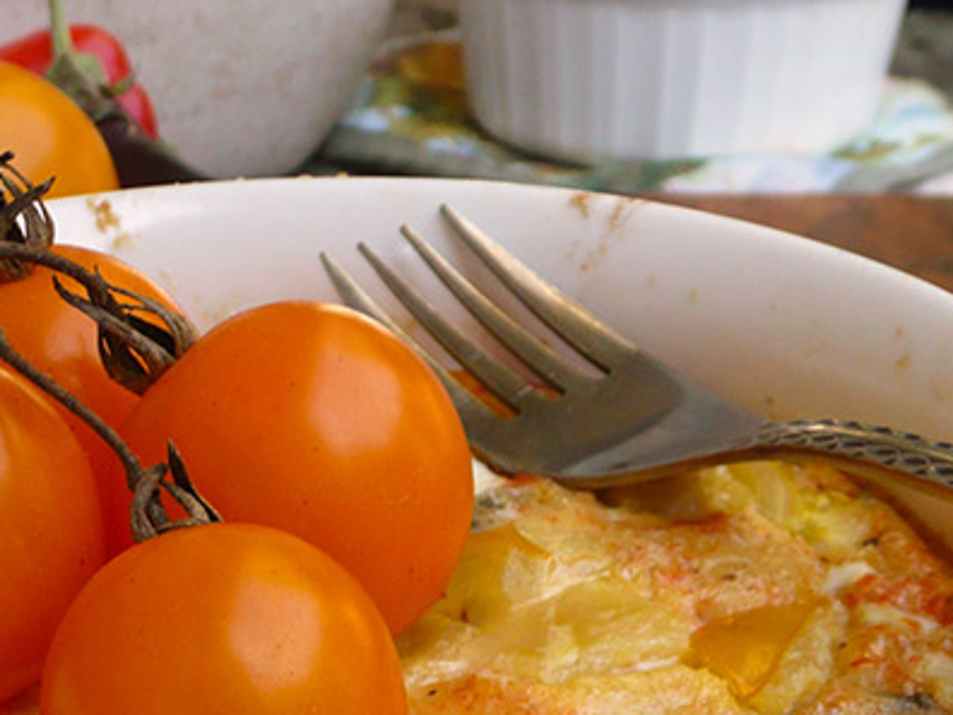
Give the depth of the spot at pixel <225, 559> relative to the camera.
I'd estimate 23.5 cm.
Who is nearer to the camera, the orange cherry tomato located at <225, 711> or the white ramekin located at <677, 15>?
Closer: the orange cherry tomato
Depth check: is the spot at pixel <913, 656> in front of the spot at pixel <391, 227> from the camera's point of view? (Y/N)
Y
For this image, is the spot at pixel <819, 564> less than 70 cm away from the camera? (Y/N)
Y
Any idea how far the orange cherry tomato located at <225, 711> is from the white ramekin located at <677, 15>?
My estimate is 26.0 cm.
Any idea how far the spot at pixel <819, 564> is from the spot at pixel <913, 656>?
It comes to 1.7 cm.
